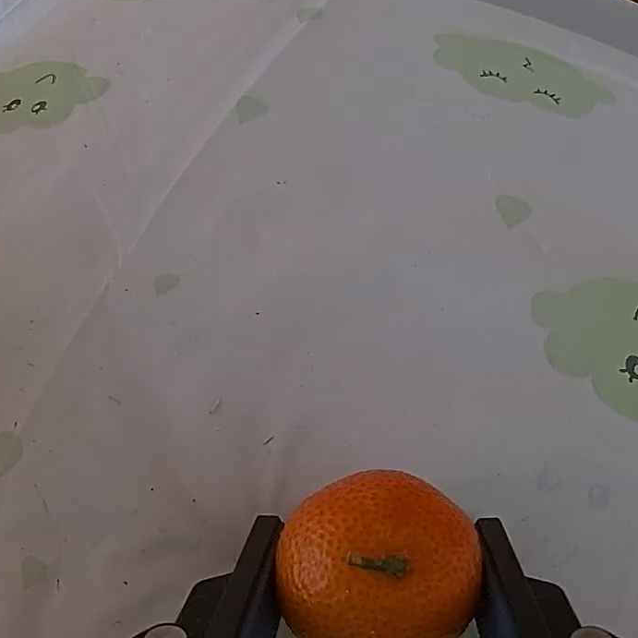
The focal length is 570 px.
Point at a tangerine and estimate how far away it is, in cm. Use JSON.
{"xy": [376, 555], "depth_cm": 9.4}
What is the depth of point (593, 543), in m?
0.126
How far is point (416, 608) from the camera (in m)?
0.092
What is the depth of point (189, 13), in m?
0.193
